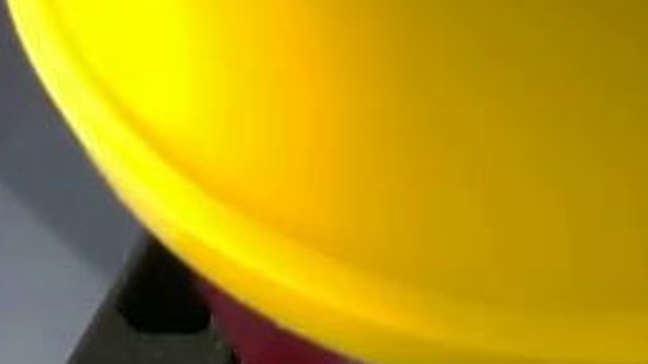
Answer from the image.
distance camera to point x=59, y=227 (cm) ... 26.8
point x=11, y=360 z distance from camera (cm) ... 24.8
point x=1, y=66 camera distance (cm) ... 29.8
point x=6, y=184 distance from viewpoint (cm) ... 27.5
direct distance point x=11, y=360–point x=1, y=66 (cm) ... 10.9
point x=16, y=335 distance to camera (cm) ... 25.2
